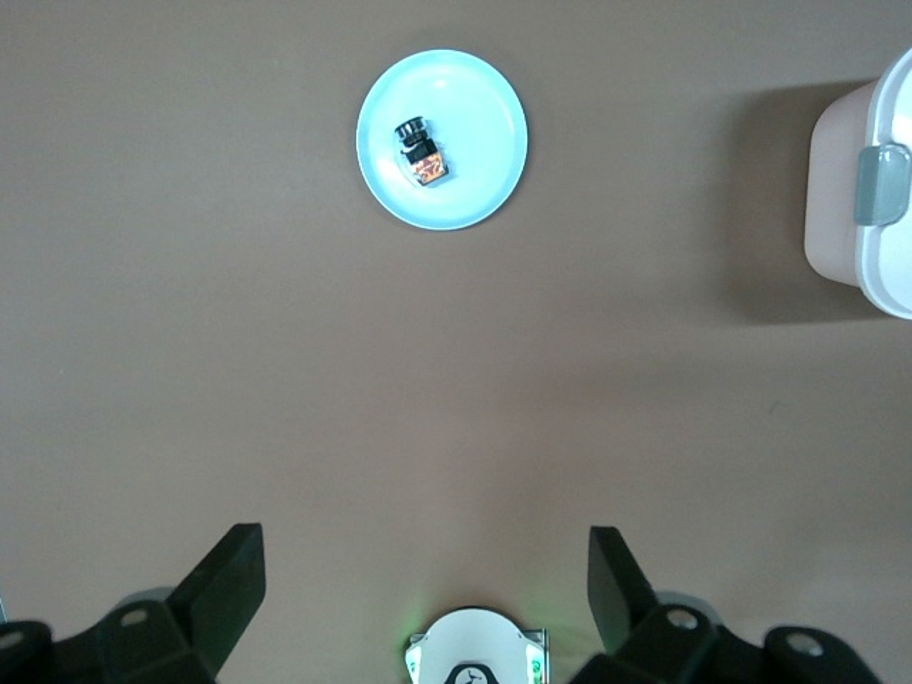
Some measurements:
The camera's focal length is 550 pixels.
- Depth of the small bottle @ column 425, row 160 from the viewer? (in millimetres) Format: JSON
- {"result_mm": 588}
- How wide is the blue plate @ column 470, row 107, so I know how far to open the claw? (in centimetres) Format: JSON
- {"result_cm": 18.5}
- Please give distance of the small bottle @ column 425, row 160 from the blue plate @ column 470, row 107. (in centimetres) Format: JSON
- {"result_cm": 7.9}
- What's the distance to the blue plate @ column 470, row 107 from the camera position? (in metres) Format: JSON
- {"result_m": 0.598}
